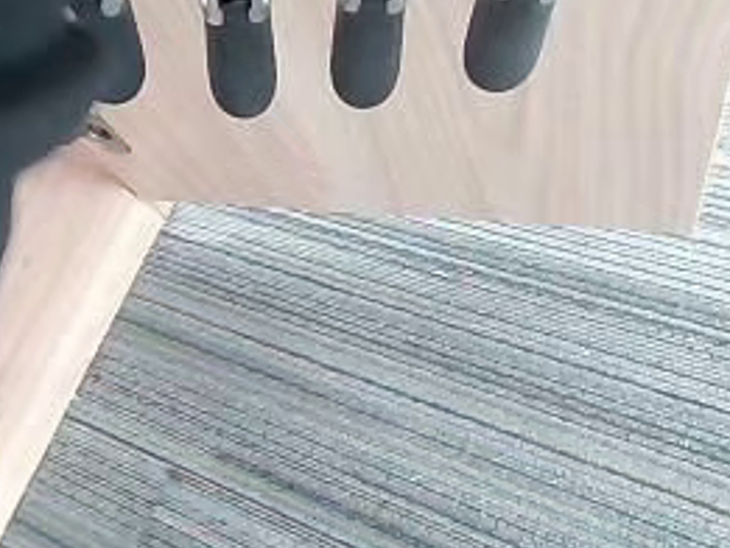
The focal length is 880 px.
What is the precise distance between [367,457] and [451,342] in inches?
4.15

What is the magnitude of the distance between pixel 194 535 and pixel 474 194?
313 millimetres

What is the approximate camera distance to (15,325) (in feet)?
2.238

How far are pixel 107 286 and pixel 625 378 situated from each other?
1.341 ft

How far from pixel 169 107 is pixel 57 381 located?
264 mm

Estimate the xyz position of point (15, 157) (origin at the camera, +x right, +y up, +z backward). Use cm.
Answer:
(-2.4, 0.8, -5.9)

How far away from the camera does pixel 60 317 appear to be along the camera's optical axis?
70.9cm

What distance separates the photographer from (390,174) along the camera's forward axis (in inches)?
23.71

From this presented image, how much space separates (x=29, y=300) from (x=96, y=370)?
0.082 metres

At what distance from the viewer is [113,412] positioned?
27.27 inches

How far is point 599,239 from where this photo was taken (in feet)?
2.289

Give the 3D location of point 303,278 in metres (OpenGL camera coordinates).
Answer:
(-0.050, -0.004, -0.721)

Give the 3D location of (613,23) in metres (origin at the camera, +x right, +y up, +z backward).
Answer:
(0.097, 0.100, -0.395)

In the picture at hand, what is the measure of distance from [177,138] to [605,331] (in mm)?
329

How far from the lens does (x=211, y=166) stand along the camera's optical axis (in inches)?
25.71

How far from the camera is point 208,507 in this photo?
64.3 cm

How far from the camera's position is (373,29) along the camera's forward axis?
0.614 feet

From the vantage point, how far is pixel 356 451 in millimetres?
646
